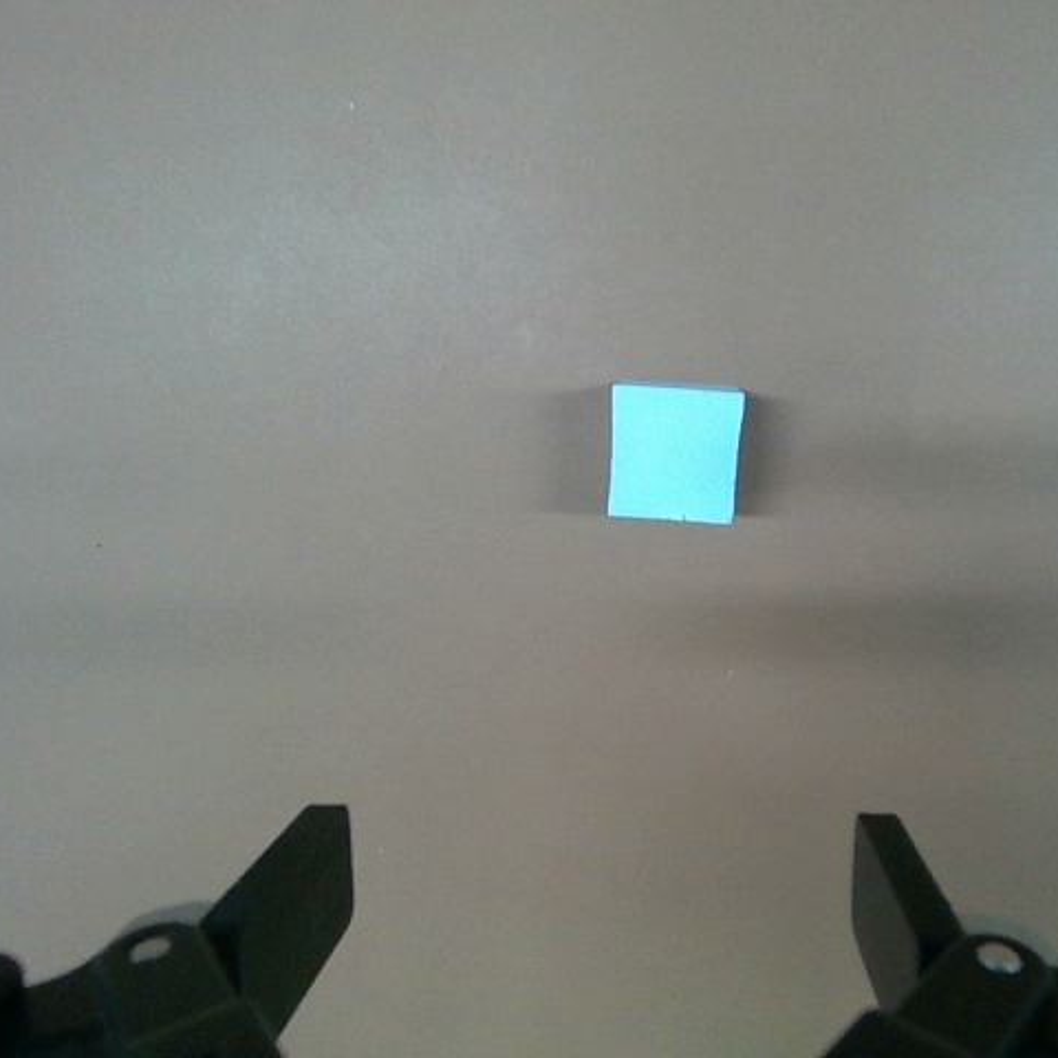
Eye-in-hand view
Edge to edge, how wide is the blue block at pixel 677,435?
2.2 inches
How much distance separates the camera from the blue block at pixel 677,435?
15.2 inches
